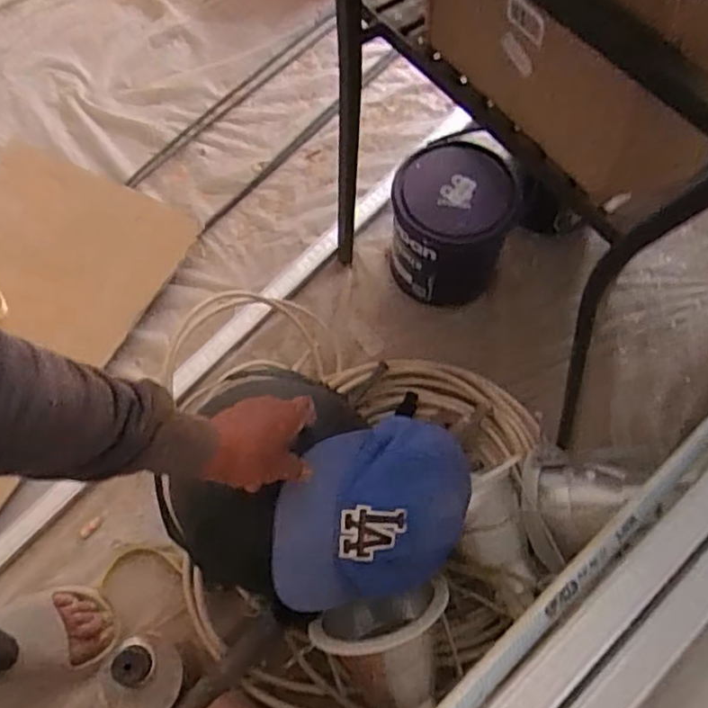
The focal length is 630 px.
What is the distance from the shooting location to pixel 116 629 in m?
0.826

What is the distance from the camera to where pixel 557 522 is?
80.2 cm

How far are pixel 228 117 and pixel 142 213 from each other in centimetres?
28.5

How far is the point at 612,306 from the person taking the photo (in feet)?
3.354

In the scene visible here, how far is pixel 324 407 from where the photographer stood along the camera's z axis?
721mm

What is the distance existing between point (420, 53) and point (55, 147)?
79.2 centimetres

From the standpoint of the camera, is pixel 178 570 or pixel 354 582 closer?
pixel 354 582

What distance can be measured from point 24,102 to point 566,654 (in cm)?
128.6

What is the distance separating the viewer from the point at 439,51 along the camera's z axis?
642mm

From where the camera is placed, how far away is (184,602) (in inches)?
33.76

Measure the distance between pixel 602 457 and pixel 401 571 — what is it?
31.2 centimetres

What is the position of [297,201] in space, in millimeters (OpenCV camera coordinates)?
(-99, -266, 1110)

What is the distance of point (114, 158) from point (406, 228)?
578 mm

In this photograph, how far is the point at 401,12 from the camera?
2.178ft

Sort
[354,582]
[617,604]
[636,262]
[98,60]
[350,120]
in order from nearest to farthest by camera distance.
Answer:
1. [617,604]
2. [354,582]
3. [350,120]
4. [636,262]
5. [98,60]

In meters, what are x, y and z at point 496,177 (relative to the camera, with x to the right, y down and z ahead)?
(0.196, -0.244, 0.875)

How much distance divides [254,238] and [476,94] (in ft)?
1.706

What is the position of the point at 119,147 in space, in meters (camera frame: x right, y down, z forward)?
(-0.438, -0.386, 1.184)

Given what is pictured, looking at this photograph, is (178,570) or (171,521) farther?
(178,570)

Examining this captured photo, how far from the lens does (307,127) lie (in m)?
1.173

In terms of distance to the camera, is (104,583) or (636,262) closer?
(104,583)

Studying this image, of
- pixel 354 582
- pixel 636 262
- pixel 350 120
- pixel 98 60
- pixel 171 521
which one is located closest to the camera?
pixel 354 582

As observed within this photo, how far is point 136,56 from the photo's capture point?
1.201 metres
